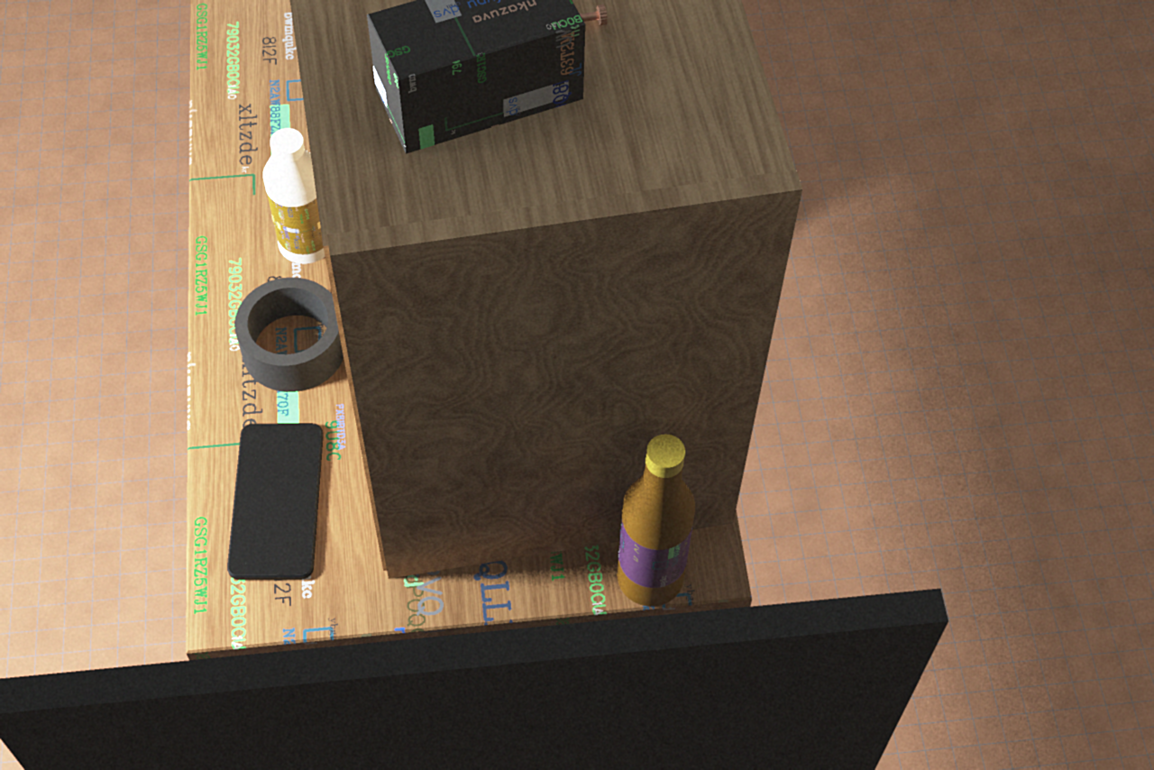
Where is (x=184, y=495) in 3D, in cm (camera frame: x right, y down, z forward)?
(-58.8, 16.5, 258.9)

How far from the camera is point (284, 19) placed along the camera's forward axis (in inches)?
74.69

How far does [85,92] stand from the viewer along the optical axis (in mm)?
2993

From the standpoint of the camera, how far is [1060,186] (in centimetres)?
292.1

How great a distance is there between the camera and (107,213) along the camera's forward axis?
2.859m

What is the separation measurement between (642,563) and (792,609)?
1.715ft

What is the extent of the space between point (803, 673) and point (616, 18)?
504 millimetres

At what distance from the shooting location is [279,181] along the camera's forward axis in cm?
162.8

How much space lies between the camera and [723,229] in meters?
1.183

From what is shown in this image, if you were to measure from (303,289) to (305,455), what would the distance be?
6.48 inches

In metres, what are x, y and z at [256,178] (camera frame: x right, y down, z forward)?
(-0.331, -0.213, 1.783)

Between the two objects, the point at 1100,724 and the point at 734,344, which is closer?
the point at 734,344

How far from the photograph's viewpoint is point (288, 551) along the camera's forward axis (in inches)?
61.16

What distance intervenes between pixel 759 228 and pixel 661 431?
0.887ft

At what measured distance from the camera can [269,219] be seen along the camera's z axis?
5.759ft

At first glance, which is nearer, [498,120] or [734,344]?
[498,120]
